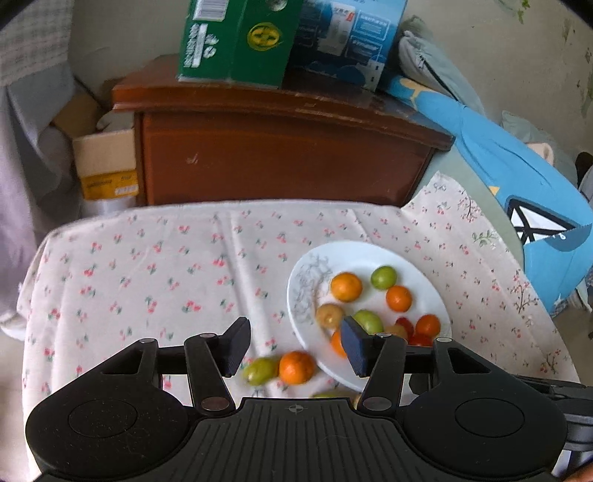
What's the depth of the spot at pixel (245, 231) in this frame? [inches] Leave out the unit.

13.5

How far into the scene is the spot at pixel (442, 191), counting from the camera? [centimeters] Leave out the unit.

41.5

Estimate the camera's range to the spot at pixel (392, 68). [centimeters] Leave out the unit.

50.7

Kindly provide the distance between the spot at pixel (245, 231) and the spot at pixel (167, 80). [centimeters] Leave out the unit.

21.0

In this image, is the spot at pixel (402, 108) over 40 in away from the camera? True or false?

False

